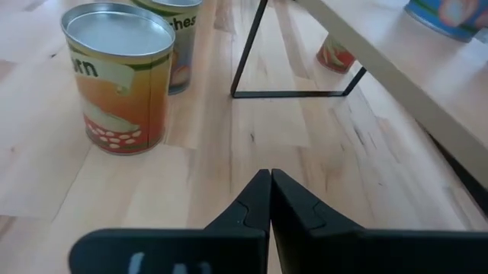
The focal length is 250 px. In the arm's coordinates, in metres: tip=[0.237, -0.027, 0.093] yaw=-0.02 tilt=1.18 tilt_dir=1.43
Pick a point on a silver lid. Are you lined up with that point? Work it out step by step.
Silver lid: at (119, 30)
Going straight down, the gripper lands at: (224, 261)
Gap right in the picture ≈ -0.100 m
Gap up in the picture ≈ 0.103 m
Picture right, in the arm's axes = (cos(yaw), sin(yaw)) = (cos(-0.02), sin(-0.02)) = (1.000, -0.020)
Picture up, in the arm's axes = (-sin(yaw), cos(yaw)) = (0.020, 1.000)
Move = gap right × picture right + gap up × picture up = -0.100 × (1.000, -0.020) + 0.103 × (0.020, 1.000) = (-0.098, 0.105) m
Goal = tip + move = (0.237, -0.027) + (-0.098, 0.105) = (0.139, 0.078) m
Distance to move = √((-0.098)² + 0.105²) = 0.144 m
Lined up (within 0.02 m)? 0.144 ≥ 0.02, so no
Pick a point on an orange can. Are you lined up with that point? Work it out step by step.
Orange can: at (336, 58)
Going straight down, the gripper lands at: (224, 261)
Gap right in the picture ≈ 0.160 m
Gap up in the picture ≈ 0.329 m
Picture right, in the arm's axes = (cos(yaw), sin(yaw)) = (cos(-0.02), sin(-0.02)) = (1.000, -0.020)
Picture up, in the arm's axes = (-sin(yaw), cos(yaw)) = (0.020, 1.000)
Move = gap right × picture right + gap up × picture up = 0.160 × (1.000, -0.020) + 0.329 × (0.020, 1.000) = (0.167, 0.326) m
Goal = tip + move = (0.237, -0.027) + (0.167, 0.326) = (0.404, 0.299) m
Distance to move = √(0.167² + 0.326²) = 0.366 m
Lined up (within 0.02 m)? 0.366 ≥ 0.02, so no
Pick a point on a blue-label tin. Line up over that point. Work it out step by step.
Blue-label tin: at (456, 17)
Going straight down, the gripper lands at: (224, 261)
Gap right in the picture ≈ 0.148 m
Gap up in the picture ≈ 0.150 m
Picture right, in the arm's axes = (cos(yaw), sin(yaw)) = (cos(-0.02), sin(-0.02)) = (1.000, -0.020)
Picture up, in the arm's axes = (-sin(yaw), cos(yaw)) = (0.020, 1.000)
Move = gap right × picture right + gap up × picture up = 0.148 × (1.000, -0.020) + 0.150 × (0.020, 1.000) = (0.151, 0.147) m
Goal = tip + move = (0.237, -0.027) + (0.151, 0.147) = (0.388, 0.120) m
Distance to move = √(0.151² + 0.147²) = 0.211 m
Lined up before moving (within 0.02 m)? 0.211 ≥ 0.02, so no
